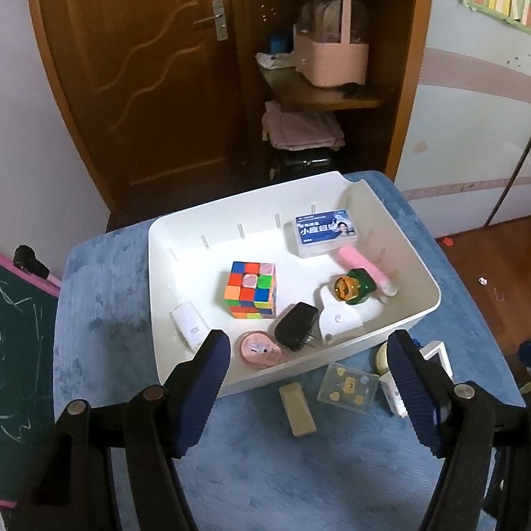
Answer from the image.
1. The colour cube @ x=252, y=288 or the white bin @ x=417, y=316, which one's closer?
I'd say the white bin.
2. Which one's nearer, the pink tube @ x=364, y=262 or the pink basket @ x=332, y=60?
The pink tube, it seems.
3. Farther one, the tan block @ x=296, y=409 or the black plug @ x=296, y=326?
It's the black plug.
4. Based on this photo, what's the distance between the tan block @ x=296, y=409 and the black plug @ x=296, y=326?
Straight line: 102mm.
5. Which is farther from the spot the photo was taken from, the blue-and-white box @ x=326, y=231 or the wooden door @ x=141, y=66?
The wooden door, it's more distant.
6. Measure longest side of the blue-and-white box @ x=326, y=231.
It measures roughly 88mm.
